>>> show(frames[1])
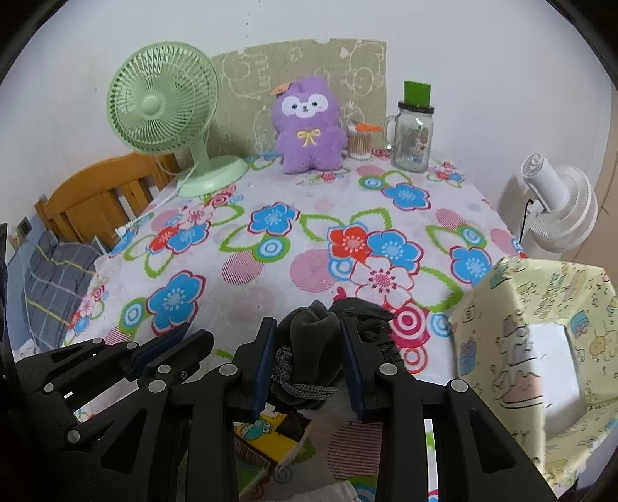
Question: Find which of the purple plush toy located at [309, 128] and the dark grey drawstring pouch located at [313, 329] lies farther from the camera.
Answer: The purple plush toy.

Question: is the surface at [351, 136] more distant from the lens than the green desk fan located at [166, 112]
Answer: Yes.

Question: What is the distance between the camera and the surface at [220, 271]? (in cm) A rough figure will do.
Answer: 28 centimetres.

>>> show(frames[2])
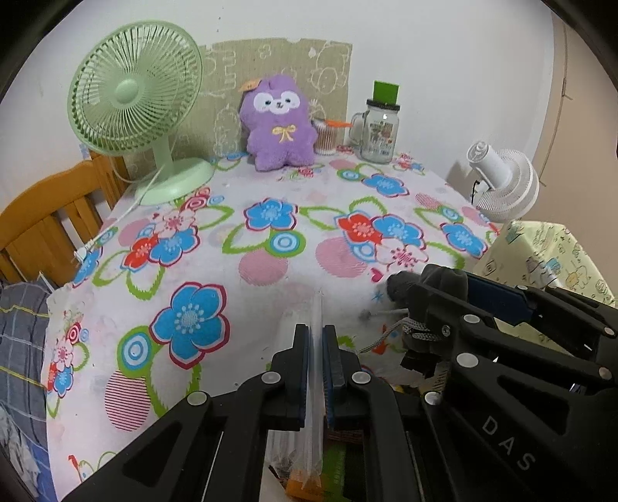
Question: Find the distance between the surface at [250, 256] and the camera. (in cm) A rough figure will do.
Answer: 26 centimetres.

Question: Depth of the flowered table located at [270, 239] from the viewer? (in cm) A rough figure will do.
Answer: 28 centimetres.

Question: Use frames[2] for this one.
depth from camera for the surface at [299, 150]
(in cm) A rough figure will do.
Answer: 41 centimetres.

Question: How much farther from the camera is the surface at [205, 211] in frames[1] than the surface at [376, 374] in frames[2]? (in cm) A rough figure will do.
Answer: 21 centimetres.

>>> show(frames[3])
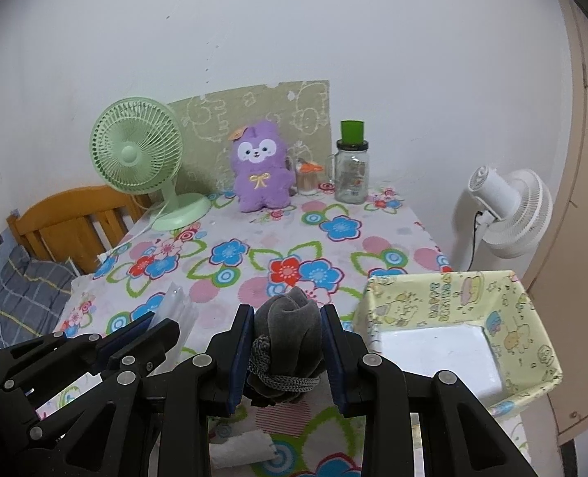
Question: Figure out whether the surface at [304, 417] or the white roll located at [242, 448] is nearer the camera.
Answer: The white roll located at [242, 448].

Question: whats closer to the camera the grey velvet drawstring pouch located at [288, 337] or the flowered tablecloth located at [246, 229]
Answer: The grey velvet drawstring pouch.

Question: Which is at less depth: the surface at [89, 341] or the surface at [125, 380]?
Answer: The surface at [125, 380].

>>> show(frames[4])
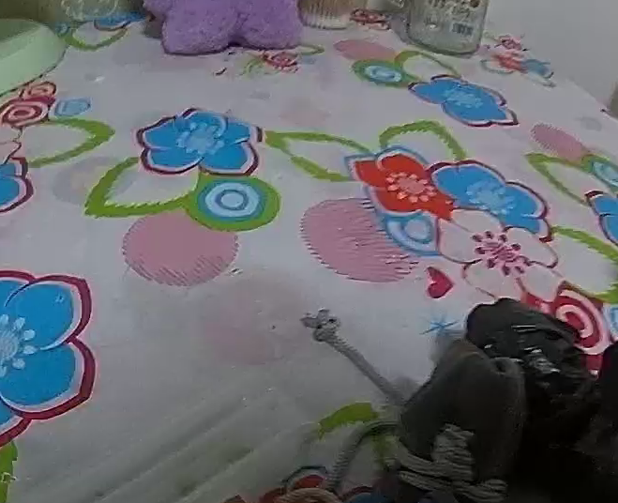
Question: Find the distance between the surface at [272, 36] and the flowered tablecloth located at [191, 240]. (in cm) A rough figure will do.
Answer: 27 centimetres.

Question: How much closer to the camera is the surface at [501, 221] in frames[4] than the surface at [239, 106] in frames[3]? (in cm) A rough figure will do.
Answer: 26 centimetres.

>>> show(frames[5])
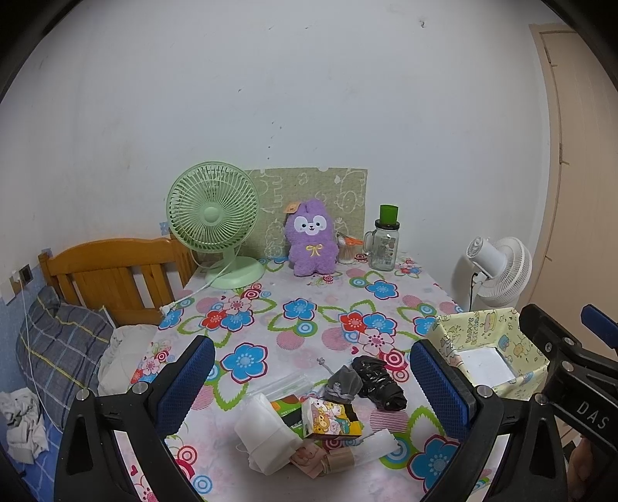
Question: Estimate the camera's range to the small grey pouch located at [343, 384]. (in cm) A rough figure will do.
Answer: 30 centimetres.

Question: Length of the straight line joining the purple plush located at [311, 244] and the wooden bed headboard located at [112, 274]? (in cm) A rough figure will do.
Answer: 77 centimetres.

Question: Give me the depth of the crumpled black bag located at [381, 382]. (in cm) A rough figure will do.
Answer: 31 centimetres.

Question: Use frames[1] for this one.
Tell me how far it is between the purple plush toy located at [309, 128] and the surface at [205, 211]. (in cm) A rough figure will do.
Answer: 25 centimetres.

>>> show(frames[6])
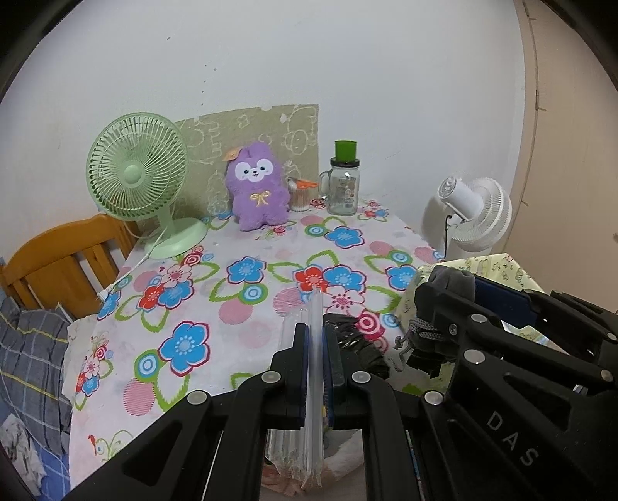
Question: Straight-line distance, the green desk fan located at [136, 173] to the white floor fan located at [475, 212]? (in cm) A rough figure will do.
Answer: 93 centimetres.

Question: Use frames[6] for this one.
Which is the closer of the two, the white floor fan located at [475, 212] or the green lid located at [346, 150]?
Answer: The green lid.

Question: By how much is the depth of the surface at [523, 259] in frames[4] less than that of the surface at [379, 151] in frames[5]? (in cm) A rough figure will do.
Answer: 37 centimetres.

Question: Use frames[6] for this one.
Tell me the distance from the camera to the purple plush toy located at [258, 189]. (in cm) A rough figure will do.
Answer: 51 centimetres.

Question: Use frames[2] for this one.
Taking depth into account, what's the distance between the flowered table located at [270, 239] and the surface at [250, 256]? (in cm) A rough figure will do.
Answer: 4 centimetres.

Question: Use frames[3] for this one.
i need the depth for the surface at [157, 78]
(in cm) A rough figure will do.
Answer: 50 centimetres.

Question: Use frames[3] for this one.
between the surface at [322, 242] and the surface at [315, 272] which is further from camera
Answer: The surface at [322, 242].

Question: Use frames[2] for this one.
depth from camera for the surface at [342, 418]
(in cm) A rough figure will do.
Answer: 6 centimetres.

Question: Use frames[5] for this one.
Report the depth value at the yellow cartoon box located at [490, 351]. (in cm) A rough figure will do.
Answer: 35 centimetres.

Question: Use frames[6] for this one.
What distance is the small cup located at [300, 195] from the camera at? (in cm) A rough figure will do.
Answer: 59 centimetres.

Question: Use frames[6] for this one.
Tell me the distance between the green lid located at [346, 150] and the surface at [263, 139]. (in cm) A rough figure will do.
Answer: 22 centimetres.

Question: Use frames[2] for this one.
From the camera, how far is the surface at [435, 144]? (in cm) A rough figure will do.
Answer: 62 centimetres.

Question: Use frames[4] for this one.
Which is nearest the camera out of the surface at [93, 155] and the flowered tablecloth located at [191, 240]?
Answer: The flowered tablecloth located at [191, 240].

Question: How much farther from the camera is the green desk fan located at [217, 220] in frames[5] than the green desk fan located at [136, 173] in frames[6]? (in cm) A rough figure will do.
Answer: 17 centimetres.

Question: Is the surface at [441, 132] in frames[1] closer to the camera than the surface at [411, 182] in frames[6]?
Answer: Yes.

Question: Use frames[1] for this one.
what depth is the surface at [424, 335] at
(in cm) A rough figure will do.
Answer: 20 centimetres.

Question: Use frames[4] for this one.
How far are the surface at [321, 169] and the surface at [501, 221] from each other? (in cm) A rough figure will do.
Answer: 11 centimetres.

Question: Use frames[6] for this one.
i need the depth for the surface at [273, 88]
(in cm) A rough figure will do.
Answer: 47 centimetres.

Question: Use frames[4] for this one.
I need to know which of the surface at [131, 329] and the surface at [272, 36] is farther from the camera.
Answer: The surface at [272, 36].

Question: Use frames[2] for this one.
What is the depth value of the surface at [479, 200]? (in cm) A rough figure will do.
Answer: 63 centimetres.

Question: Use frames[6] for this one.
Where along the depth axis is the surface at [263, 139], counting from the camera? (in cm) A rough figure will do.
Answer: 55 centimetres.

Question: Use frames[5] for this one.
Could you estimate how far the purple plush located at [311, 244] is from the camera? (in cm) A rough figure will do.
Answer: 64 centimetres.

